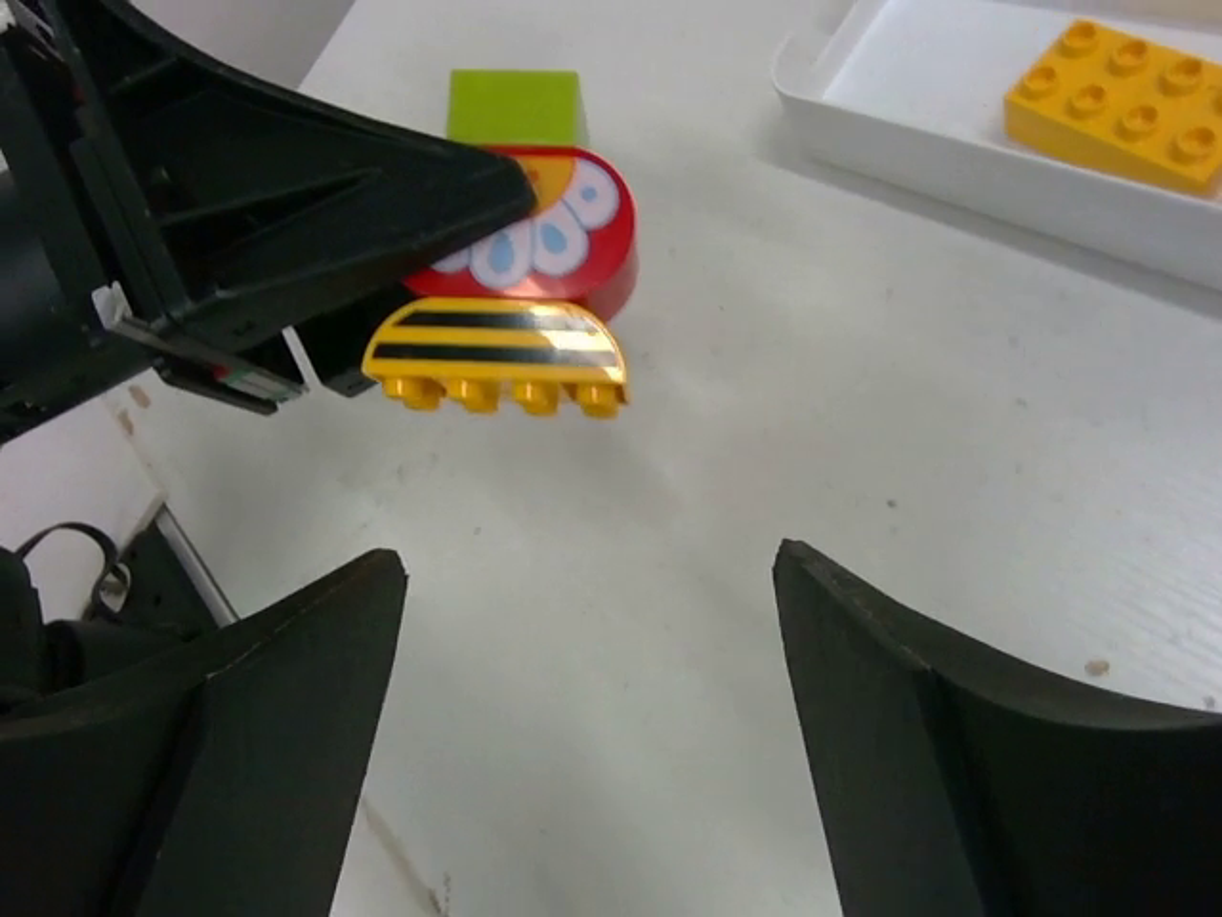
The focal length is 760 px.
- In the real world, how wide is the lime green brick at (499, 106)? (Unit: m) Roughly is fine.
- 0.02 meters
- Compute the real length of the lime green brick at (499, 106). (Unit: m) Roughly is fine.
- 0.03 meters
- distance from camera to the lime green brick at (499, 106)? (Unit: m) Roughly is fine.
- 0.18 meters
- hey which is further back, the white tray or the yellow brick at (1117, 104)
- The white tray
